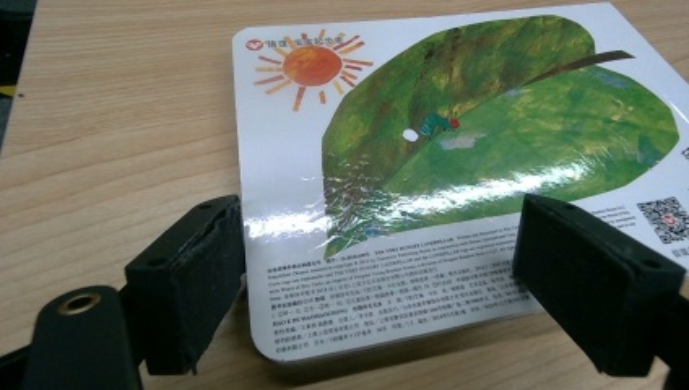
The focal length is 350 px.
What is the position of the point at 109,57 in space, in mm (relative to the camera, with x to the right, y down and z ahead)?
(-101, -59, 151)

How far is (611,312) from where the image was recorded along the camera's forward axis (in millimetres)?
63

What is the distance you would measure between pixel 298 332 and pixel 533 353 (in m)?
0.070

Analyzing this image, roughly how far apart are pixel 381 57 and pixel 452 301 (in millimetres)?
98

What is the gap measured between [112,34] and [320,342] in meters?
0.164

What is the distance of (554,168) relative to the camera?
0.111 meters

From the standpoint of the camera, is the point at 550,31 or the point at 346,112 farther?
the point at 550,31

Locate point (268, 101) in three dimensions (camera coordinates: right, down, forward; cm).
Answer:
(-2.6, -3.2, 12.2)

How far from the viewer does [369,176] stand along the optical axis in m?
0.105

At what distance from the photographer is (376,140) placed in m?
0.114

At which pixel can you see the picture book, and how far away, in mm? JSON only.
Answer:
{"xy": [455, 163], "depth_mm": 109}

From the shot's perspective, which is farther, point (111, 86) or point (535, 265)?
point (111, 86)

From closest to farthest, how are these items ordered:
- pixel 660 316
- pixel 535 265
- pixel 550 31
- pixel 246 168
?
pixel 660 316 < pixel 535 265 < pixel 246 168 < pixel 550 31

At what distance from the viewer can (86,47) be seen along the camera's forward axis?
0.153 m

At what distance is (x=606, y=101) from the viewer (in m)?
0.132

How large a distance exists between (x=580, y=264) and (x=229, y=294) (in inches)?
2.98

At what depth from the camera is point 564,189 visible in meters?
0.106

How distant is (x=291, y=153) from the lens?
10.8 centimetres
